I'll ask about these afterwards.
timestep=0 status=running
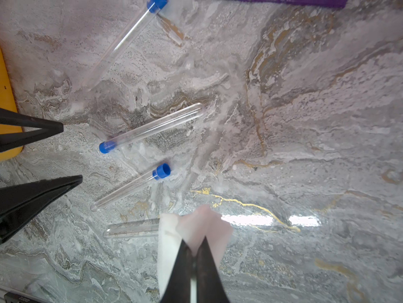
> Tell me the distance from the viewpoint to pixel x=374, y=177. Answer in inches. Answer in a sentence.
Pixel x=374, y=177 appears at a camera distance of 5.9 inches.
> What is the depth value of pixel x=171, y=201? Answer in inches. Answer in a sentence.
The camera is separated from pixel x=171, y=201 by 8.7 inches.
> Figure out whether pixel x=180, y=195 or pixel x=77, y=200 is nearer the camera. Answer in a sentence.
In this photo, of pixel x=77, y=200 and pixel x=180, y=195, the one closer to the camera is pixel x=180, y=195.
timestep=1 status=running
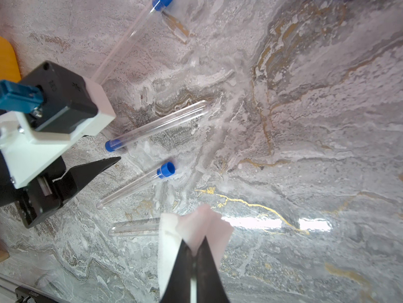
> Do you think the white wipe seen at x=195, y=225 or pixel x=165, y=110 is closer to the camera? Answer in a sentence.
Between the white wipe seen at x=195, y=225 and pixel x=165, y=110, the lens is nearest to the white wipe seen at x=195, y=225.
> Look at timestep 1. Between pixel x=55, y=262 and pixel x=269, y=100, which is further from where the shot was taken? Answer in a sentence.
Of the two, pixel x=269, y=100 and pixel x=55, y=262, the farther is pixel x=55, y=262.
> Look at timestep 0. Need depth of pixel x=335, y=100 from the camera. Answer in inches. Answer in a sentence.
Seen from the camera, pixel x=335, y=100 lies at a depth of 5.9 inches.
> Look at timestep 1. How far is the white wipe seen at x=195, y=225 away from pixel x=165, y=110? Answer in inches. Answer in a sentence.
The distance from the white wipe seen at x=195, y=225 to pixel x=165, y=110 is 5.9 inches.
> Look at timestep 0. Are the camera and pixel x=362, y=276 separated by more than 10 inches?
No.
